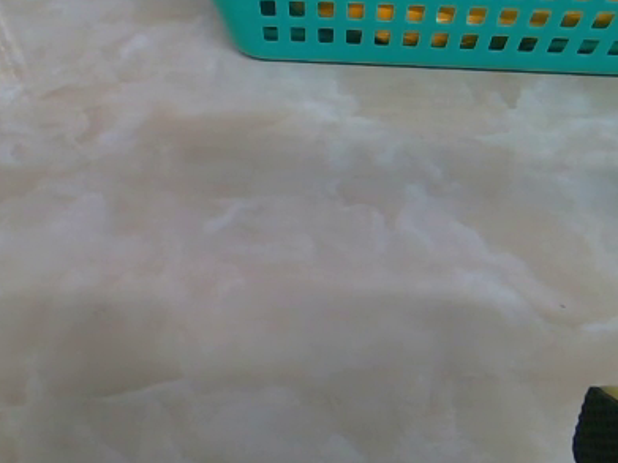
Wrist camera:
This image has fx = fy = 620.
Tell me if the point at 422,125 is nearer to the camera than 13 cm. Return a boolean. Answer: false
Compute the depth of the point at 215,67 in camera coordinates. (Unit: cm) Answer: The depth is 25.3 cm.
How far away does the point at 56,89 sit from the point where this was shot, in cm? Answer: The point at 56,89 sits about 24.5 cm away.
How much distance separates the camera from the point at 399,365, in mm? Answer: Estimated at 175 mm.
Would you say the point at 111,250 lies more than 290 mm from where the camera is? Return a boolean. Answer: false
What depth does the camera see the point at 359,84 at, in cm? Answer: Maybe 24.6 cm.
